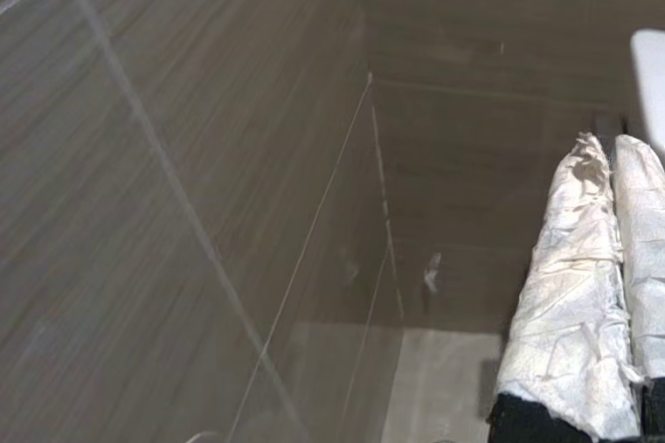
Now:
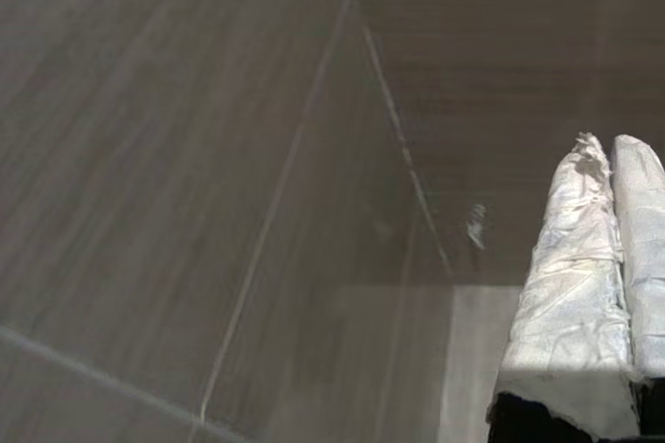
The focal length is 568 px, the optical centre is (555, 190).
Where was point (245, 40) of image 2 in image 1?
[315, 114]
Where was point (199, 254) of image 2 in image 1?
[279, 243]
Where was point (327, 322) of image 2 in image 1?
[324, 319]
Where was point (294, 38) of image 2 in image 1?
[336, 114]
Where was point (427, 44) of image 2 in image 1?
[417, 124]
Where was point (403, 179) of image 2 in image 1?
[379, 226]
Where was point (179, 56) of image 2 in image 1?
[290, 122]
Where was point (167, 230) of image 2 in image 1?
[271, 223]
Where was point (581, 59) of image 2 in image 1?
[529, 146]
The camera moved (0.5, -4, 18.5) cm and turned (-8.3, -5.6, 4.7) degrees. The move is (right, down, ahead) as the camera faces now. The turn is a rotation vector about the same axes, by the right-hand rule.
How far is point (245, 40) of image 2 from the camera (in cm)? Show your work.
In image 1: (315, 114)
Lens distortion: small
Corrected for the turn = (315, 114) rotated by (8.3, 5.6, -4.7) degrees = (364, 50)
Parallax in x = 364 - 245 = 119 px
Pixels from centre = 364 - 555 = -191 px
Depth = (focal length · move right - pixels from centre · move ahead) / parallax = (568 · 0.5 - (-191) · 18.5) / 119 = (284 - (-3533.5)) / 119 = 3817.5 / 119 = 32.1 cm
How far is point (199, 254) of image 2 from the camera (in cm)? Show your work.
In image 1: (279, 243)
Lens distortion: small
Corrected for the turn = (279, 243) rotated by (8.3, 5.6, -4.7) degrees = (348, 179)
Parallax in x = 348 - 199 = 149 px
Pixels from centre = 348 - 555 = -207 px
Depth = (focal length · move right - pixels from centre · move ahead) / parallax = (568 · 0.5 - (-207) · 18.5) / 149 = (284 - (-3829.5)) / 149 = 4113.5 / 149 = 27.6 cm
